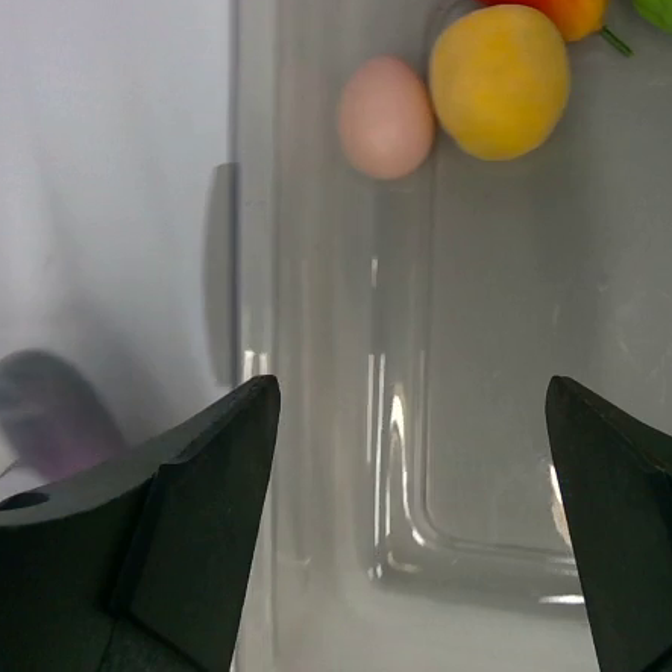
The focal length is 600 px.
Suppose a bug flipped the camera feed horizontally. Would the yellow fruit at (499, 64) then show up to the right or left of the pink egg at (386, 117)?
left
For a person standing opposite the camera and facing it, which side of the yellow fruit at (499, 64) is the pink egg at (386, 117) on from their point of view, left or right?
right
